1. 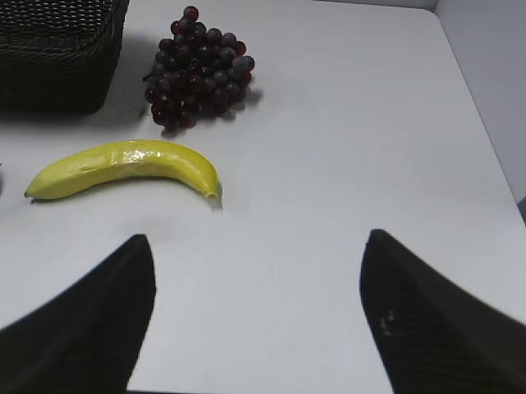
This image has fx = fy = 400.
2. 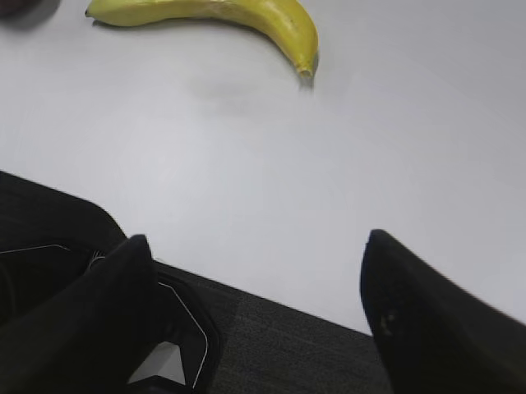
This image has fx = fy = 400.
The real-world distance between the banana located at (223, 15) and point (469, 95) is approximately 0.220 m.
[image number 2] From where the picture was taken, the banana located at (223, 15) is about 0.339 m away.
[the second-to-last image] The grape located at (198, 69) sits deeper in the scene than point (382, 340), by 0.383 m.
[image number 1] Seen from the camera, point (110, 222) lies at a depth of 0.413 m.
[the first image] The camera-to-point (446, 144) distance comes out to 0.510 m.
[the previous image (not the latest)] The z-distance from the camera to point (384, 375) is 0.340 m.
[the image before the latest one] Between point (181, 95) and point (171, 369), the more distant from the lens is point (181, 95).
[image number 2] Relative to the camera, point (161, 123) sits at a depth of 0.334 m.
